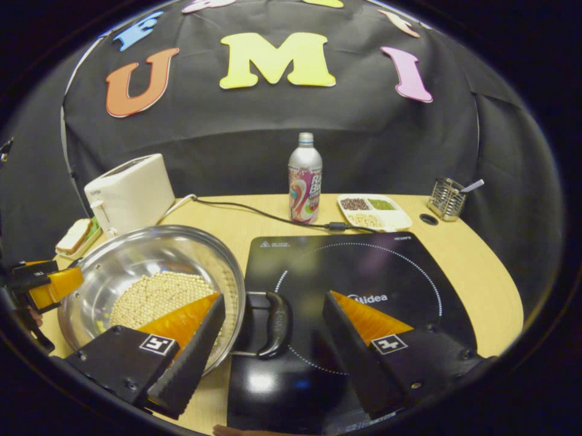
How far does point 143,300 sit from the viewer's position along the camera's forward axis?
0.603 feet

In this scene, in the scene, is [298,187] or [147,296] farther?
[298,187]

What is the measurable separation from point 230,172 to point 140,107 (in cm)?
45.0

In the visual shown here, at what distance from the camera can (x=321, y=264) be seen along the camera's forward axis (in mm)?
242

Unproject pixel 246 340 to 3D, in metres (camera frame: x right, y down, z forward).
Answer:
(-0.040, 0.135, 0.151)

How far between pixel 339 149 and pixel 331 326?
59.3 centimetres

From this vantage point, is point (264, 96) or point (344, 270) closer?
point (344, 270)

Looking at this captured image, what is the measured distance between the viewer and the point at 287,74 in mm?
454

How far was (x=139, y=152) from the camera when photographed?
0.504 metres

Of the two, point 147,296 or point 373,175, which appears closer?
point 147,296

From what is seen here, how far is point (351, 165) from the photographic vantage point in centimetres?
62.1

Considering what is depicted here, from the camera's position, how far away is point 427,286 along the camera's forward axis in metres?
0.192

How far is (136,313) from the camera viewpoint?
0.161m

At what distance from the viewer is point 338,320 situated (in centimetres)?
11.0

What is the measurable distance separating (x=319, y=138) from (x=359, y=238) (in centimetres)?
42.3

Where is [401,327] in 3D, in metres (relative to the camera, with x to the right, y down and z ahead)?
(0.066, 0.070, 0.082)

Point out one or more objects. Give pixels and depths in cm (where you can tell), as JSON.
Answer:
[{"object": "pot", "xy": [155, 255], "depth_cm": 24.0}, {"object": "black induction cooktop", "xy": [368, 272], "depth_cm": 22.5}, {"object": "small metal holder", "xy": [445, 198]}, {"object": "black cable", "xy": [270, 217]}, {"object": "bottle", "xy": [305, 178], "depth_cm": 35.7}]

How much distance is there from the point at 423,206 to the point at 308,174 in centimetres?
38.3
